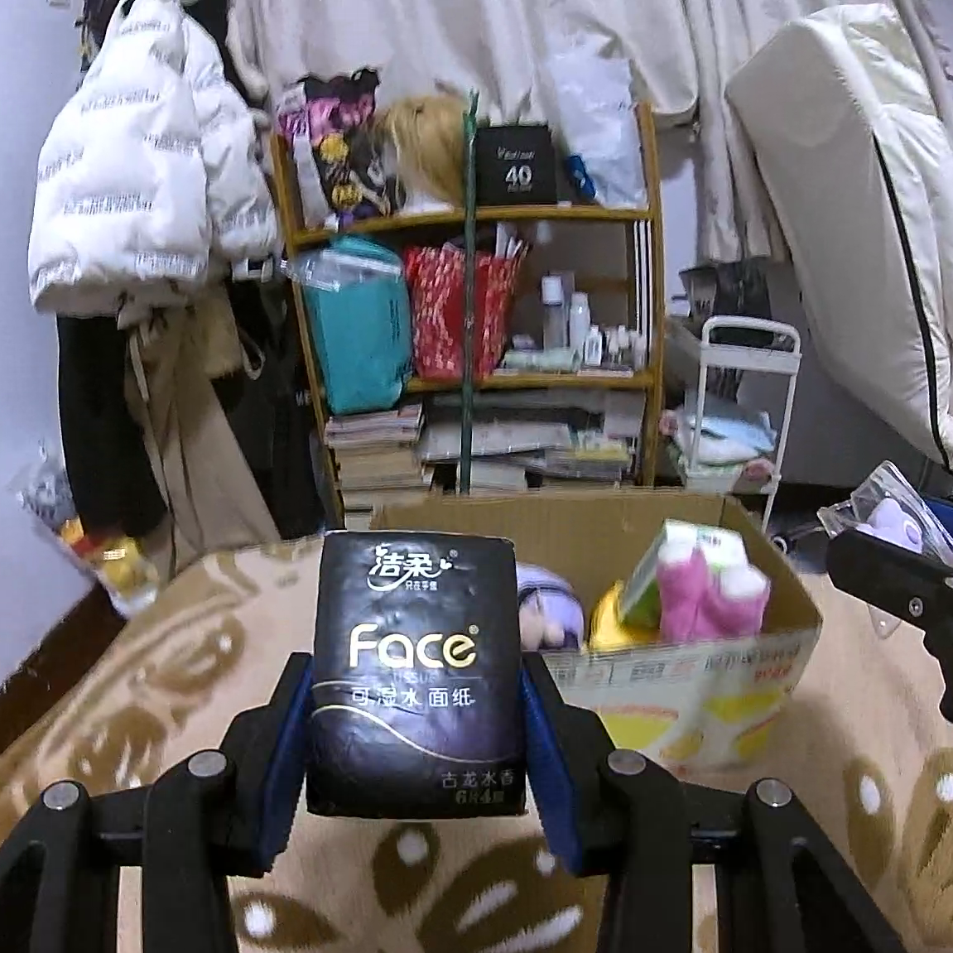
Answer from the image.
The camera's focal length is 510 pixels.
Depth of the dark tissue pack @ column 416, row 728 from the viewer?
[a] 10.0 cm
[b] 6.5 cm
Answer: a
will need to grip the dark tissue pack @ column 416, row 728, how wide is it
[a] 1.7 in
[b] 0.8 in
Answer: a
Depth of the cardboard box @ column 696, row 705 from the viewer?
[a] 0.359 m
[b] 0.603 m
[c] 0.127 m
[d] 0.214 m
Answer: d
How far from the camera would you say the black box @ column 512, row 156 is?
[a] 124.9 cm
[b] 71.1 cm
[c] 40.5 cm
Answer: b
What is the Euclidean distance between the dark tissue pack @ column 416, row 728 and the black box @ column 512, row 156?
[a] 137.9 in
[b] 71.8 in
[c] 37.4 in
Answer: c
